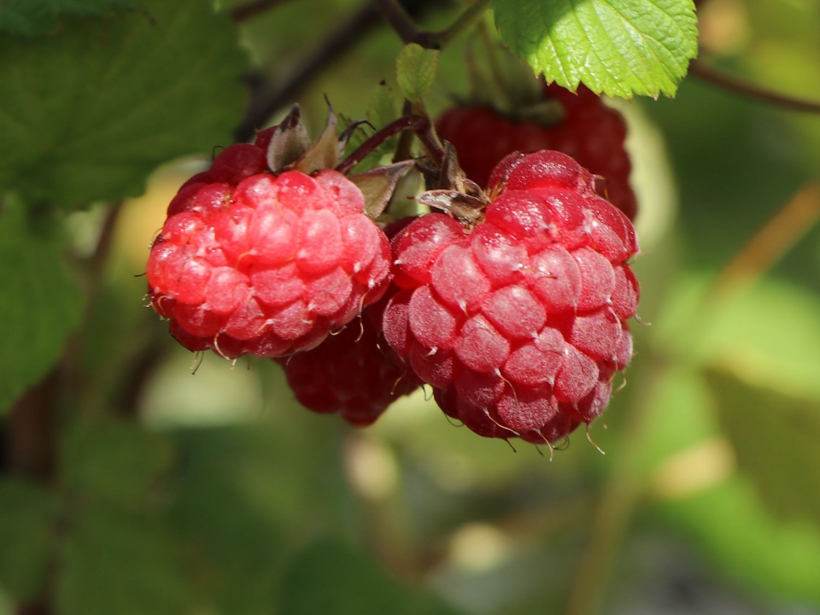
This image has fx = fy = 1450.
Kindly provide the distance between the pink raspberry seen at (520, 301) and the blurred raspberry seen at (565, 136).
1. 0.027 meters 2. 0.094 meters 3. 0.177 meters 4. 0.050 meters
1. 0.027 meters
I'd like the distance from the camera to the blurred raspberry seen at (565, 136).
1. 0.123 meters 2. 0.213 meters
1. 0.123 meters
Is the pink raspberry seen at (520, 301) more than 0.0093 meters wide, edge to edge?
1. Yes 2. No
1. Yes
